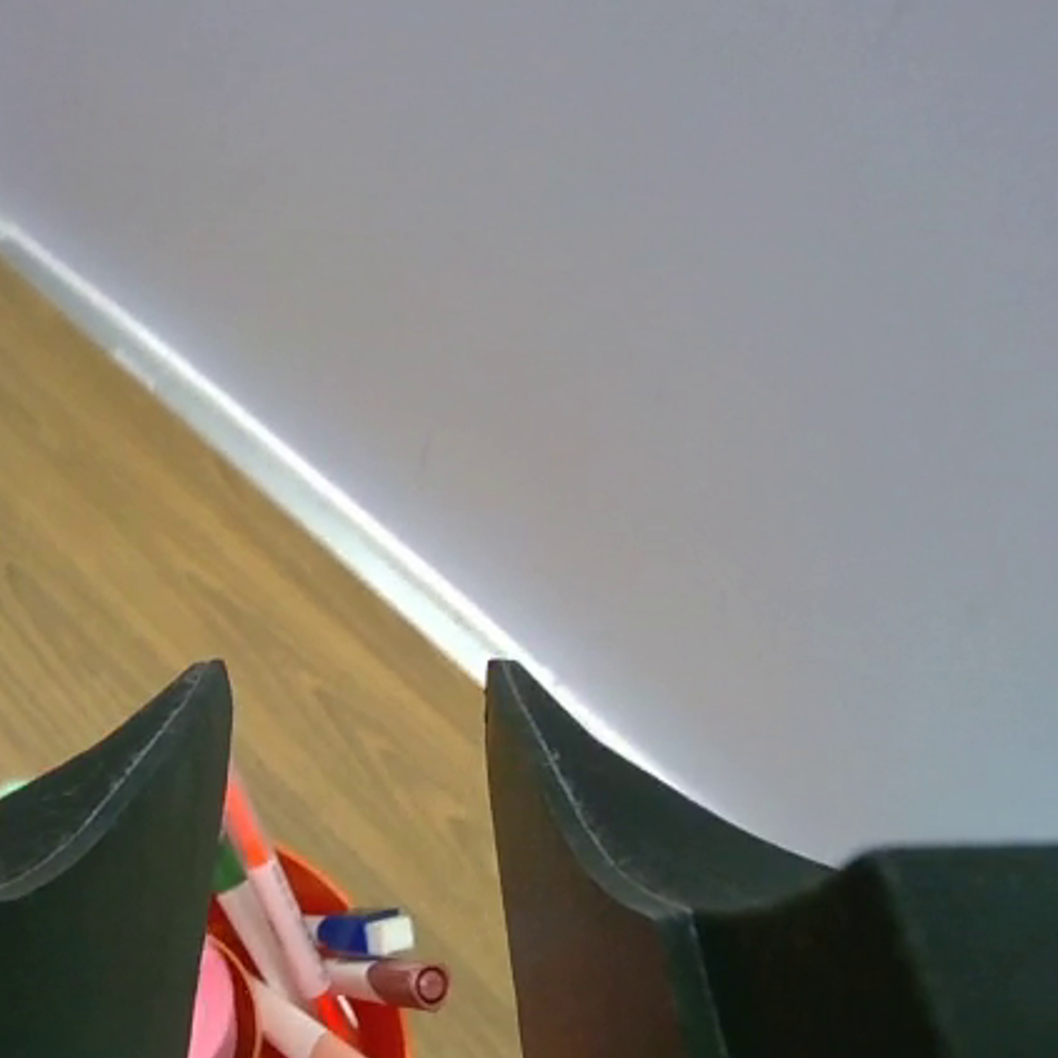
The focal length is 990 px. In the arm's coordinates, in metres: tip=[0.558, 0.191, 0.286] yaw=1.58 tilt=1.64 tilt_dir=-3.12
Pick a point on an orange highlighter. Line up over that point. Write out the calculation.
Orange highlighter: pixel (306, 974)
Where the gripper would land: (299, 1042)
Error right in the image ≈ 0.001 m
Error up in the image ≈ 0.024 m
Image right, in the arm's axes = (cos(yaw), sin(yaw)) = (cos(1.58), sin(1.58)) = (-0.009, 1.000)
Image up, in the arm's axes = (-sin(yaw), cos(yaw)) = (-1.000, -0.009)
Move = error right × image right + error up × image up = 0.001 × (-0.009, 1.000) + 0.024 × (-1.000, -0.009) = (-0.024, 0.001) m
Target = tip + move = (0.558, 0.191) + (-0.024, 0.001) = (0.534, 0.192) m
Distance to move = √((-0.024)² + 0.001²) = 0.024 m
Already lined up (within 0.02 m)? 0.024 ≥ 0.02, so no
